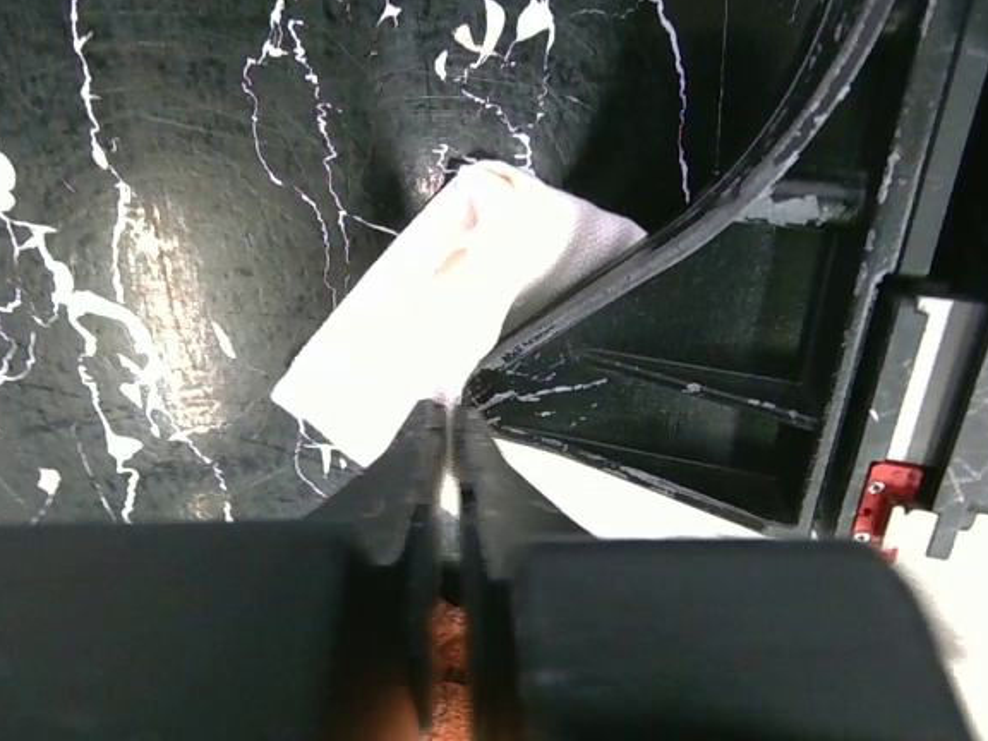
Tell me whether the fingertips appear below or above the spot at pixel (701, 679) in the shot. above
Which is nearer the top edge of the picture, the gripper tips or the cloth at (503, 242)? the cloth at (503, 242)
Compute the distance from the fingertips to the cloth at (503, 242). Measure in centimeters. 4.5
